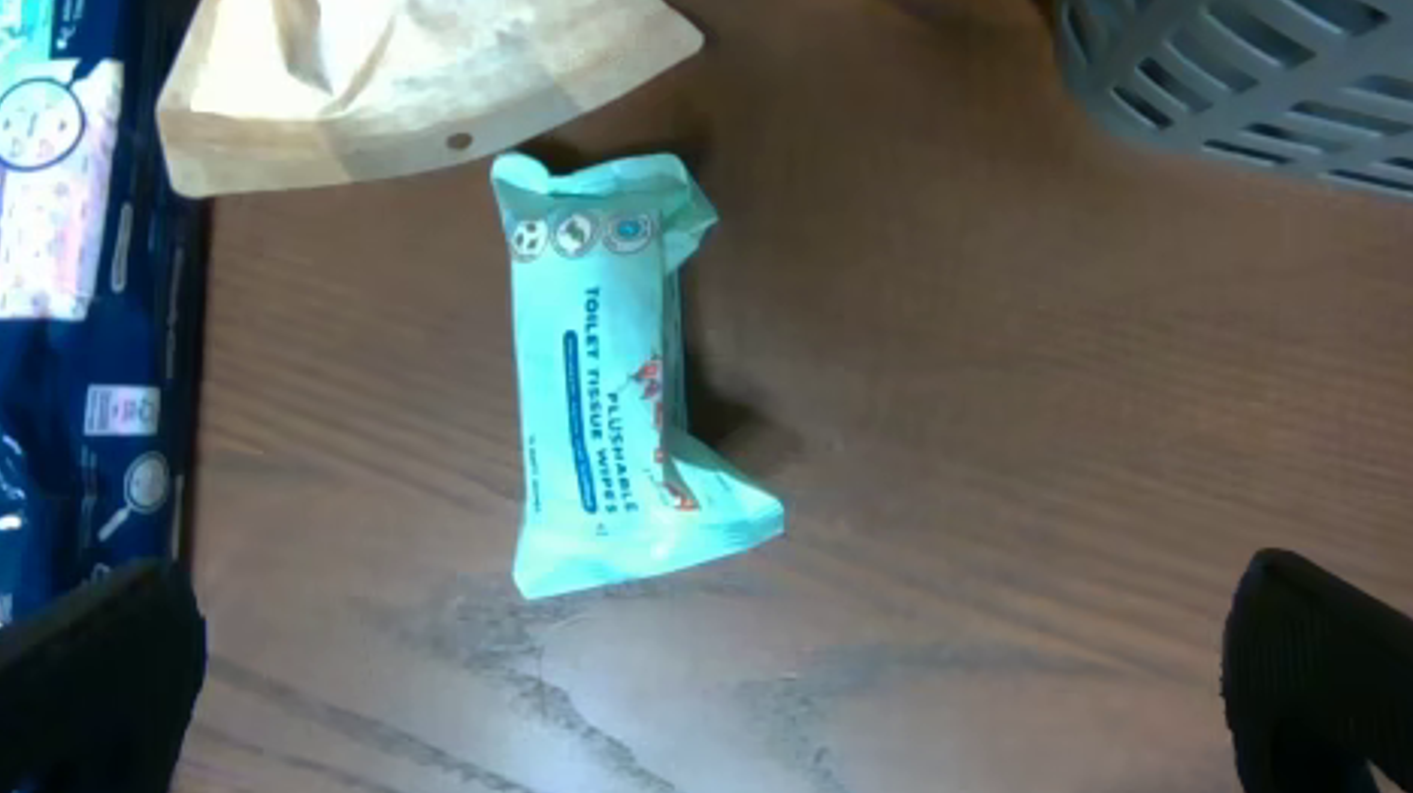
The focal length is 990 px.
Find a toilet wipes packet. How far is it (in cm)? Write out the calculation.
Position in the image: (612, 376)
Endpoints: (626, 158), (649, 575)
Size in pixels = sqrt((649 - 626)^2 + (575 - 158)^2) = 418 px
Real size ≈ 11.8 cm
Distance = focal length * real size / size in pixels = 990 * 11.8 / 418 = 27.9 cm
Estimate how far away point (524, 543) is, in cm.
28.1
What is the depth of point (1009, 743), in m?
0.288
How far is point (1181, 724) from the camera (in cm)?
28.5
